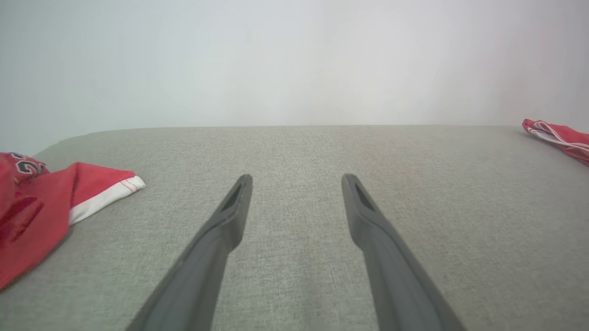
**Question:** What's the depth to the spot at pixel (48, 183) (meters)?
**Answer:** 0.193 meters

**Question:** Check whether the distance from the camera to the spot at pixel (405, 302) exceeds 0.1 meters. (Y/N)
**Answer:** N

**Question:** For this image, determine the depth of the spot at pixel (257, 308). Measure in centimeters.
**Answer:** 14.0 centimeters

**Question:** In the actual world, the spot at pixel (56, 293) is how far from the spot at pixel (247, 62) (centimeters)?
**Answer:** 46.2 centimeters

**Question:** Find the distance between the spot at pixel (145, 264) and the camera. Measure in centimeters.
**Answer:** 15.9 centimeters

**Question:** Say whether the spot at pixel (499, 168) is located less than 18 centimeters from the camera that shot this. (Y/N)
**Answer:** N

